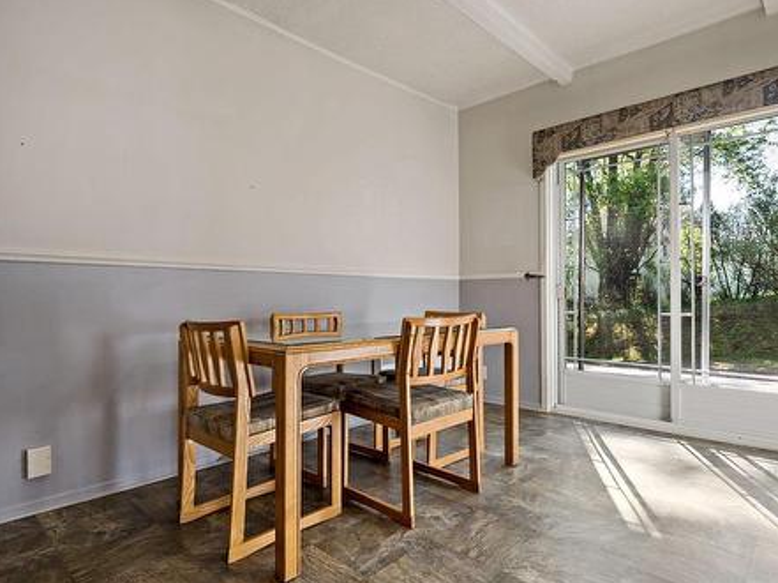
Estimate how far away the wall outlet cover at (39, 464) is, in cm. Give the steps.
Edge pixels: (37, 446), (37, 478)
Actual size ≈ 13.5 cm
Size in the image = 478 − 446 = 32 px
Focal length ≈ 470 px
Depth = focal length × actual size / size in the image = 470 × 13.5 / 32 = 198.3 cm
